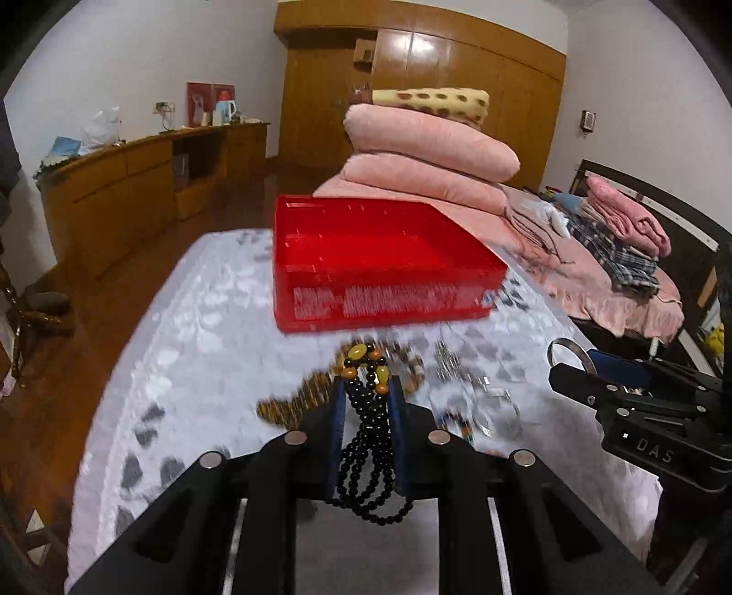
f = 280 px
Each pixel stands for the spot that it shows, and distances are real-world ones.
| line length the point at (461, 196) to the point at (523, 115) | 2832 millimetres |
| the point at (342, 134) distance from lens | 3195 millimetres |
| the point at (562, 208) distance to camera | 1706 millimetres |
